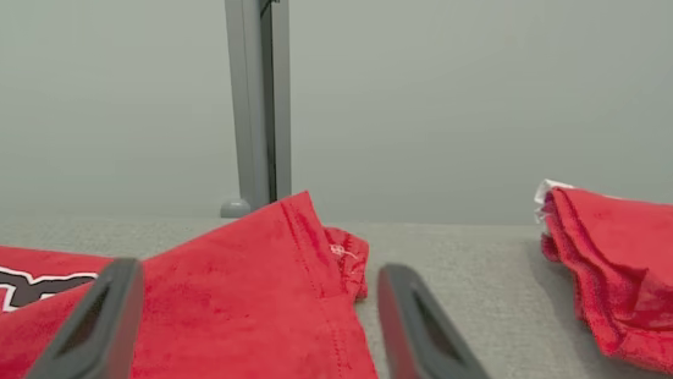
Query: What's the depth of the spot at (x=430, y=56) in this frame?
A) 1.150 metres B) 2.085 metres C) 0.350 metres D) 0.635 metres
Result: D
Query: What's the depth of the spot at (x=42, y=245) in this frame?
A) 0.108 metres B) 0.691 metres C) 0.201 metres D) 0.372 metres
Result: D
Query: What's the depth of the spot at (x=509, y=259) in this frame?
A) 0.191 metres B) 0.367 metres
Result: B
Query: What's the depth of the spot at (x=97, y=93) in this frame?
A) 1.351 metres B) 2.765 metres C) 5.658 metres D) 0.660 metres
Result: D
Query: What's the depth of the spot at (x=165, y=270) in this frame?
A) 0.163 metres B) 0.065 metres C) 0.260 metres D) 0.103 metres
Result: C
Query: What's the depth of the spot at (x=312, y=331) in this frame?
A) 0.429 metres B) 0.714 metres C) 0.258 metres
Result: C
